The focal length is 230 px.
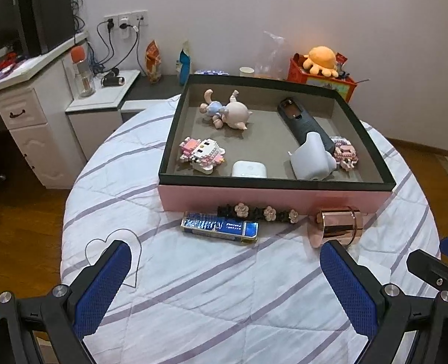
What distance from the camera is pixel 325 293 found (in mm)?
197

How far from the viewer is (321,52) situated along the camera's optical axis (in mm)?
901

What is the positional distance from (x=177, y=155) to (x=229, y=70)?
1036mm

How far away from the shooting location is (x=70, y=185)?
42.14 inches

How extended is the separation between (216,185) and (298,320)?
6.09 inches

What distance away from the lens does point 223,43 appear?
102.6 cm

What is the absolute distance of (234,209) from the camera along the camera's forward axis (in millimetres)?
234

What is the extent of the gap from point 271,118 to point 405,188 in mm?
269

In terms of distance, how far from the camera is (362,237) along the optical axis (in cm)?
23.9

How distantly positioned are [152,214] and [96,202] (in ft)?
0.25

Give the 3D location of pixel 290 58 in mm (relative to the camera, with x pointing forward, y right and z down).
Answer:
(1080, 362, -677)

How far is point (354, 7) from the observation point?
0.80m

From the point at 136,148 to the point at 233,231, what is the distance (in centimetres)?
18.7

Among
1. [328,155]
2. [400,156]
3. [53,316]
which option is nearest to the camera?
[53,316]

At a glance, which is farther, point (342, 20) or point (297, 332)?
point (342, 20)

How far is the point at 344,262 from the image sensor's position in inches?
3.35

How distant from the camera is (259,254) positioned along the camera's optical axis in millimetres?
226

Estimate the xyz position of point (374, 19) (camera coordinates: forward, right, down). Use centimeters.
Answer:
(83.3, 86.9, -92.2)

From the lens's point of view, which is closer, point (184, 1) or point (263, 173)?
point (263, 173)

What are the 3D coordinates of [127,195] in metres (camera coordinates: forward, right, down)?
(0.257, -0.116, 0.017)

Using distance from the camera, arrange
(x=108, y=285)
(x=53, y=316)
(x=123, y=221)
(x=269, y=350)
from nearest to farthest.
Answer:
(x=53, y=316) < (x=108, y=285) < (x=269, y=350) < (x=123, y=221)

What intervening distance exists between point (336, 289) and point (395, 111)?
1.86 metres

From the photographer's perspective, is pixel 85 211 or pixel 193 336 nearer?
pixel 193 336
